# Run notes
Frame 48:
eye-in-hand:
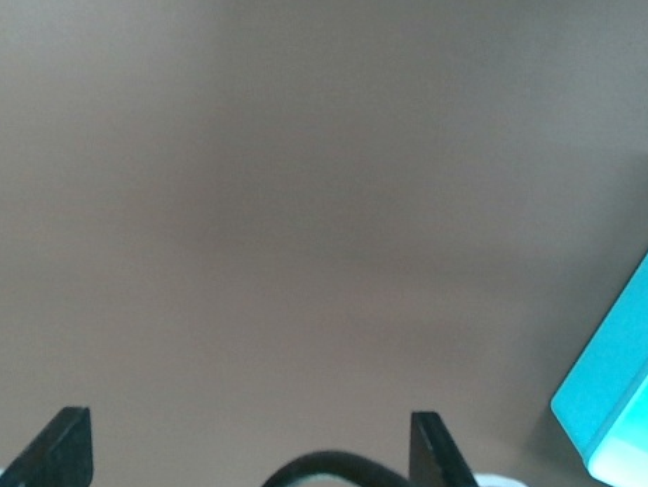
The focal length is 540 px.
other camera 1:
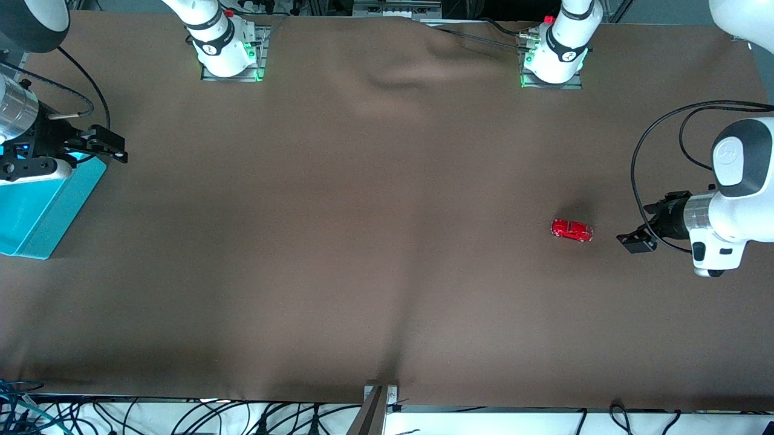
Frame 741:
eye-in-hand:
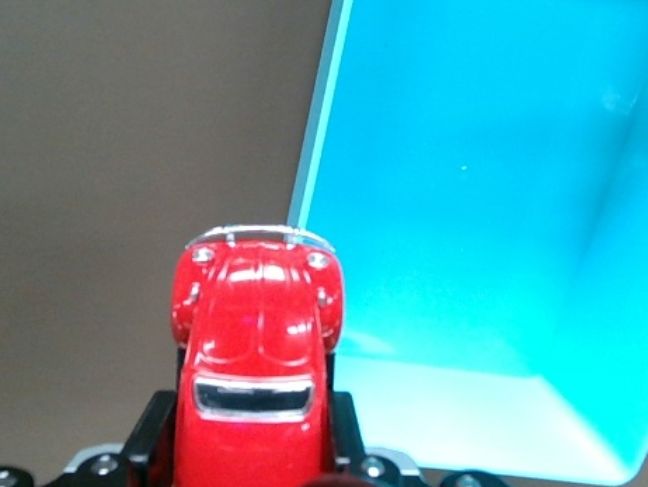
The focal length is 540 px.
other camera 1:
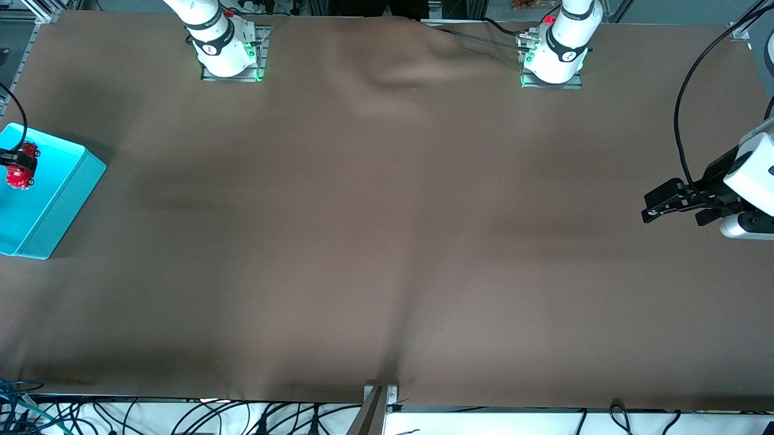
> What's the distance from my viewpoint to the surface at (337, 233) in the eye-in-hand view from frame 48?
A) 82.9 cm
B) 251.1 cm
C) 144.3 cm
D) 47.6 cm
D
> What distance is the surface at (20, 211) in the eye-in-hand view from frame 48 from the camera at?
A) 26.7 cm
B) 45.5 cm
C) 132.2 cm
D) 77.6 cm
B
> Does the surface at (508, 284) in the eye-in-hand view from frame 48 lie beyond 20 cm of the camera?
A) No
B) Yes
B
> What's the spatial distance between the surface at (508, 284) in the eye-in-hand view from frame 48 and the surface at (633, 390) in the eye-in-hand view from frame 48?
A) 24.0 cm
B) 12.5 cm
B
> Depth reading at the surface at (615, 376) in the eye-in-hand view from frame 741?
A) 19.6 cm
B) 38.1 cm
B
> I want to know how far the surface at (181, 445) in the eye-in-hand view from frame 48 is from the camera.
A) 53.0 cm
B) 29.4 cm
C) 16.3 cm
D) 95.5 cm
A
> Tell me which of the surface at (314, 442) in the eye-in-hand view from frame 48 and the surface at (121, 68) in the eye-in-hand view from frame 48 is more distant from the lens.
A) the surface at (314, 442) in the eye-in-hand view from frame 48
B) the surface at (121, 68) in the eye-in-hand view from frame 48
A
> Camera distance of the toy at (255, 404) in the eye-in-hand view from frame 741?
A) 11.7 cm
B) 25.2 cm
A
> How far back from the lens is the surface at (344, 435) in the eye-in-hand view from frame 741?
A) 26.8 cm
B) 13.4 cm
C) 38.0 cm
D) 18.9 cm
B
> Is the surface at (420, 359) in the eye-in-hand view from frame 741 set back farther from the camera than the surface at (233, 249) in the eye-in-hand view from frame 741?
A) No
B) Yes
B
